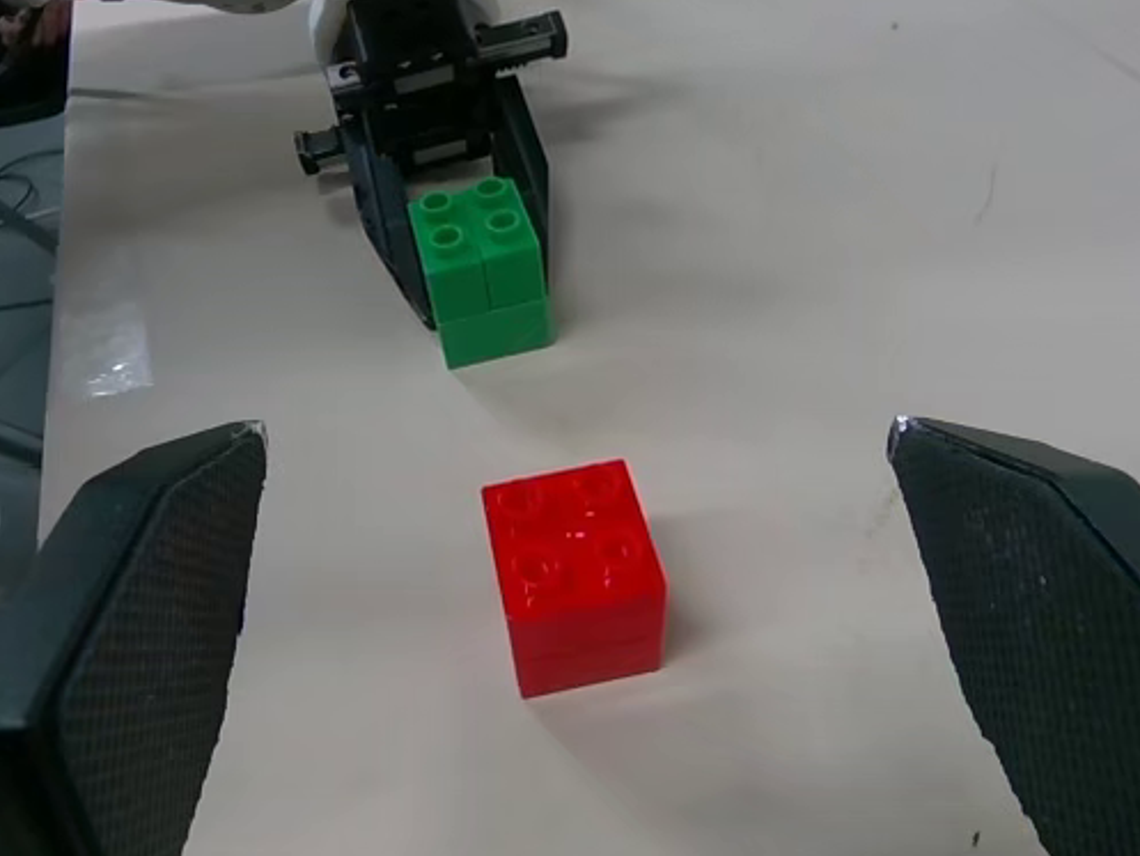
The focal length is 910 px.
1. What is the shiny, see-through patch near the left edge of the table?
Possibly a piece of clear tape
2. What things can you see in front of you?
I can see a red toy block, a green toy block stack, a black gripper holding the green one, and my own gripper's fingers on a pale table.
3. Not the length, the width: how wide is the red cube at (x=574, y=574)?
around 2.8 cm
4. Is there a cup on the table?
No, there is no cup on the table.
